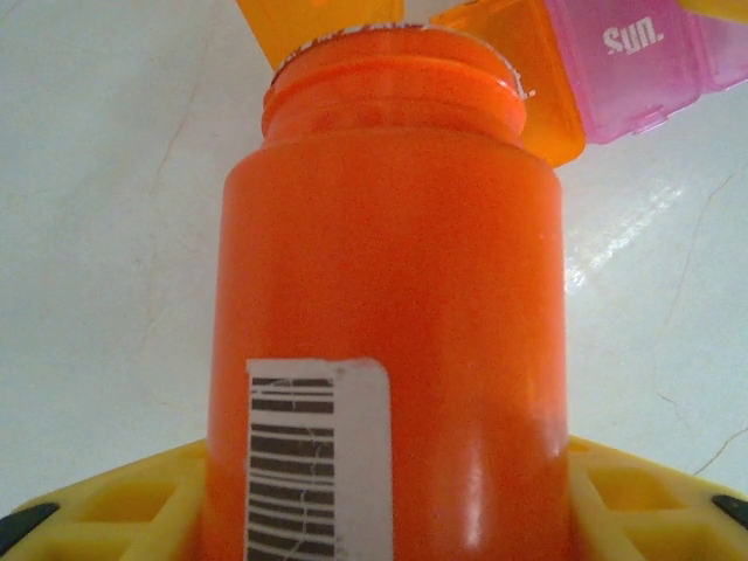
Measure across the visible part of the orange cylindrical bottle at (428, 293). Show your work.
Real size ≈ 5.0 cm
Edges: (217, 293), (562, 293)
Apparent size = 562 − 217 = 345 px
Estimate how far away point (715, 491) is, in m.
0.062
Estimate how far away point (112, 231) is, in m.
0.122
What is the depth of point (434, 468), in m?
0.053
